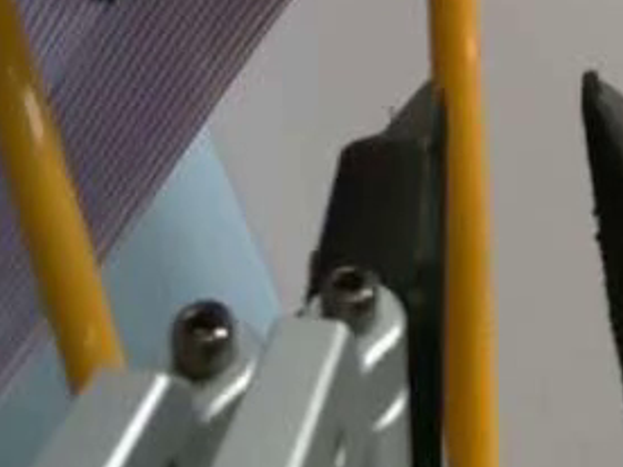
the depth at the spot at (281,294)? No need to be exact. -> Approximately 60 centimeters.
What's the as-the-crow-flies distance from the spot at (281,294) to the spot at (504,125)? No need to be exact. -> Approximately 21 centimeters.
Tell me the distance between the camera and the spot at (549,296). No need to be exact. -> Approximately 57 centimeters.
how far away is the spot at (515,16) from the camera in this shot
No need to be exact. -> Approximately 58 centimeters.
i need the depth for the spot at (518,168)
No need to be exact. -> Approximately 58 centimeters.
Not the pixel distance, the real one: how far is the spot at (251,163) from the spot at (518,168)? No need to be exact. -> Approximately 22 centimeters.
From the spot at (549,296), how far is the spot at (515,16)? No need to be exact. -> Approximately 17 centimeters.
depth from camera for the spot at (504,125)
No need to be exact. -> Approximately 58 centimeters.
